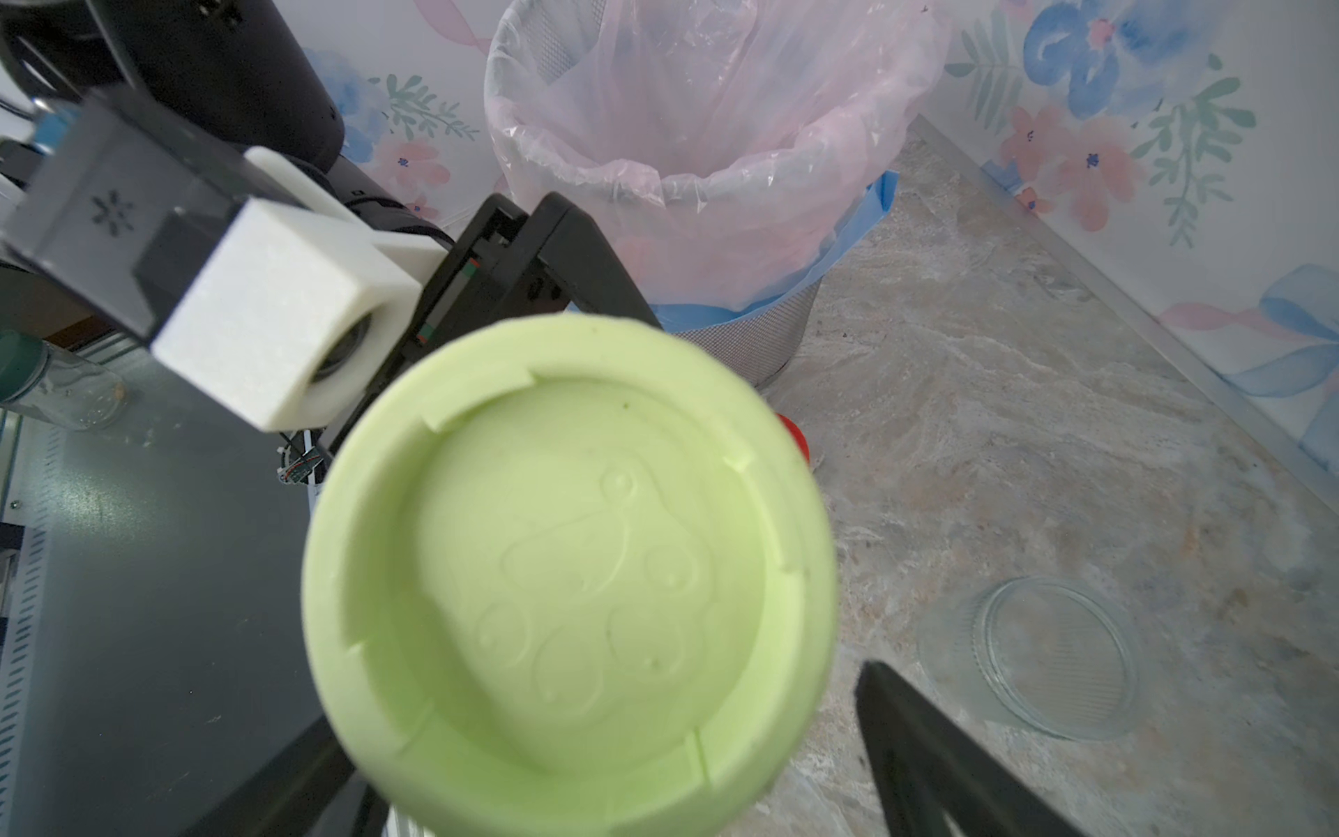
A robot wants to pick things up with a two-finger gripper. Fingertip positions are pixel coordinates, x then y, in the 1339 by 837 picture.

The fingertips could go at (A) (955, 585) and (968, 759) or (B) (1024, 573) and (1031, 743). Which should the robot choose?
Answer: B

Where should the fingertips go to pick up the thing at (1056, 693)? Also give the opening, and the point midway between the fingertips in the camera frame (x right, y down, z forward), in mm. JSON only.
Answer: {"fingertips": [[1013, 571], [1058, 748]], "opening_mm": 90, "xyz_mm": [240, 133, 284]}

